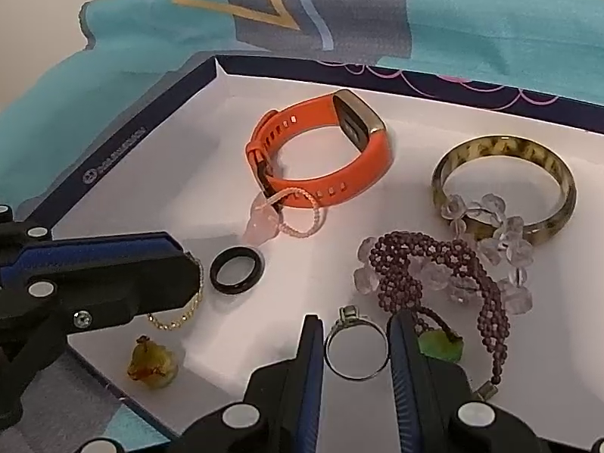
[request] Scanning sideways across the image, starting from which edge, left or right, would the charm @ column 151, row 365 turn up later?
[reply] right
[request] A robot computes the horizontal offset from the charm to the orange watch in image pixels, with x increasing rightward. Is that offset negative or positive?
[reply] positive
